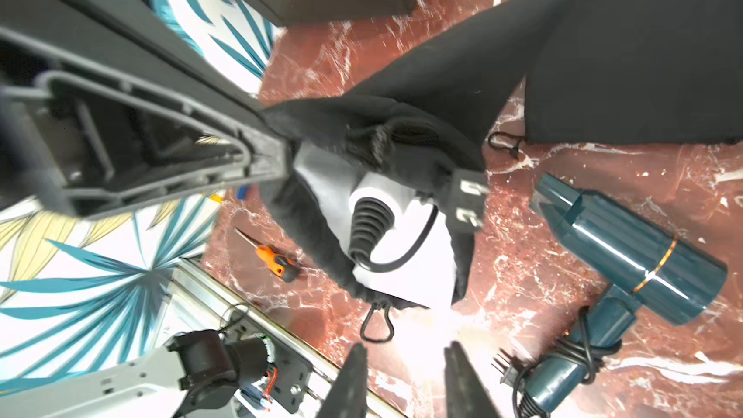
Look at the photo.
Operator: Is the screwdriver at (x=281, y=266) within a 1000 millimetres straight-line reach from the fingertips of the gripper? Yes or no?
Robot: yes
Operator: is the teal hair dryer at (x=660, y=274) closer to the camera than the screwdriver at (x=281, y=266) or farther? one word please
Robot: closer
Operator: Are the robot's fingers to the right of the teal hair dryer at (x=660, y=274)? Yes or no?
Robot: no
